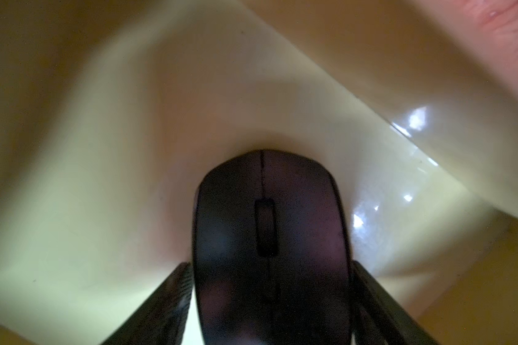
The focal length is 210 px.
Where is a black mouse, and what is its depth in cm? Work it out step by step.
Location: (272, 267)
Endpoints: (193, 247), (348, 247)
Span in pixels = 348 - 193 = 155 px
Physical span: about 6.0 cm
Depth = focal length * physical span / span in pixels = 210 * 6.0 / 155 = 8.1 cm
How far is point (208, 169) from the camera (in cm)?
9.3
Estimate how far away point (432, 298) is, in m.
0.102
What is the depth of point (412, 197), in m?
0.092
